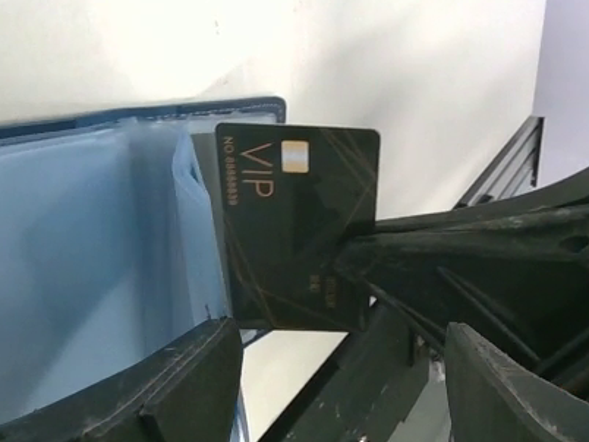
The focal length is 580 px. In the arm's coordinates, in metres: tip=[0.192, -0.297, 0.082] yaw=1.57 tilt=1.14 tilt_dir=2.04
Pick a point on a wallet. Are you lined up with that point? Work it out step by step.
Wallet: pixel (115, 224)
Going straight down, the gripper lands at: (139, 265)
Gap right in the picture ≈ -0.006 m
Gap up in the picture ≈ 0.016 m
Picture right, in the arm's axes = (cos(yaw), sin(yaw)) = (cos(1.57), sin(1.57)) = (0.001, 1.000)
Picture up, in the arm's axes = (-sin(yaw), cos(yaw)) = (-1.000, 0.001)
Move = gap right * picture right + gap up * picture up = -0.006 * (0.001, 1.000) + 0.016 * (-1.000, 0.001) = (-0.016, -0.006) m
New position = tip + move = (0.192, -0.297) + (-0.016, -0.006) = (0.176, -0.303) m
Distance to move = sqrt((-0.016)^2 + (-0.006)^2) = 0.017 m
Lined up (within 0.02 m)? 0.017 < 0.02, so yes
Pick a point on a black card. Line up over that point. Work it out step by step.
Black card: pixel (298, 183)
Going straight down, the gripper lands at: (139, 265)
Gap right in the picture ≈ 0.047 m
Gap up in the picture ≈ 0.017 m
Picture right, in the arm's axes = (cos(yaw), sin(yaw)) = (cos(1.57), sin(1.57)) = (0.001, 1.000)
Picture up, in the arm's axes = (-sin(yaw), cos(yaw)) = (-1.000, 0.001)
Move = gap right * picture right + gap up * picture up = 0.047 * (0.001, 1.000) + 0.017 * (-1.000, 0.001) = (-0.017, 0.047) m
New position = tip + move = (0.192, -0.297) + (-0.017, 0.047) = (0.175, -0.250) m
Distance to move = sqrt((-0.017)^2 + 0.047^2) = 0.050 m
Already lined up (within 0.02 m)? 0.050 >= 0.02, so no
